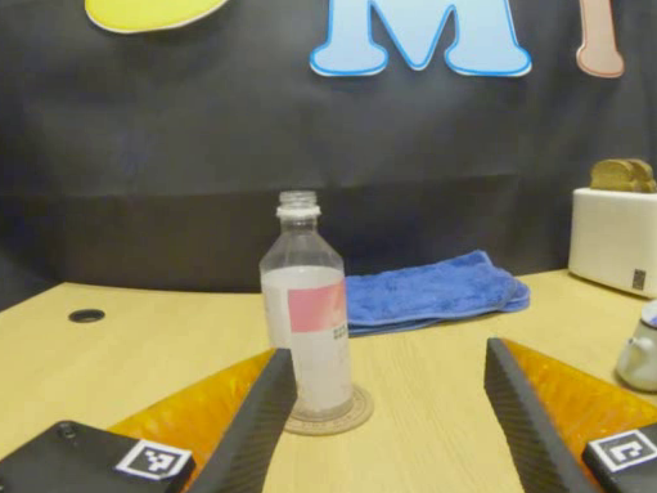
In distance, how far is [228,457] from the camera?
0.285 ft

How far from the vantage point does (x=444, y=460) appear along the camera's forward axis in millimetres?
264

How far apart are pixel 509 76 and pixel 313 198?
0.508 metres

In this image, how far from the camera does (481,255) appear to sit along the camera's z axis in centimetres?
66.1

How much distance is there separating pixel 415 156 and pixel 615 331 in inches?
16.51

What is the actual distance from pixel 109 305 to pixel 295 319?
0.456m

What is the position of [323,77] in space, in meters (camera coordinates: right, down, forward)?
(-0.013, -0.294, 0.586)

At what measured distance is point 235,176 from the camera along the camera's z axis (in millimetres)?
621

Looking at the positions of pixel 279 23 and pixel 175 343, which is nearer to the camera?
pixel 175 343

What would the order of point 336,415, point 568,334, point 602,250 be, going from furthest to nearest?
point 602,250 > point 568,334 > point 336,415

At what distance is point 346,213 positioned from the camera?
644mm

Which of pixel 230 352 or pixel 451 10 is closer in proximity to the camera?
pixel 230 352

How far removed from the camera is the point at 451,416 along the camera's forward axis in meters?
0.321

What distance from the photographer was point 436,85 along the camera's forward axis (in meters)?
0.592

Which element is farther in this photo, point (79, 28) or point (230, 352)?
point (79, 28)

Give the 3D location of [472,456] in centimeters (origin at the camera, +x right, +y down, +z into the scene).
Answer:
(10.0, 18.7, 26.2)

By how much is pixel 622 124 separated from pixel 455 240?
44.9 centimetres

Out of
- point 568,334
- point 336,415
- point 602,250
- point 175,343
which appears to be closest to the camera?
point 336,415

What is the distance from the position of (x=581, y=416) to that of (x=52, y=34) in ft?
2.893

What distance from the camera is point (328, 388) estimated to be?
32.2 cm

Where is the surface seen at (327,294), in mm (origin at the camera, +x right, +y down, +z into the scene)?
(-1, 41, 305)

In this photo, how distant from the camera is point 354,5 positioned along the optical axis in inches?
21.68

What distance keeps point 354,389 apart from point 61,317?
1.538 ft
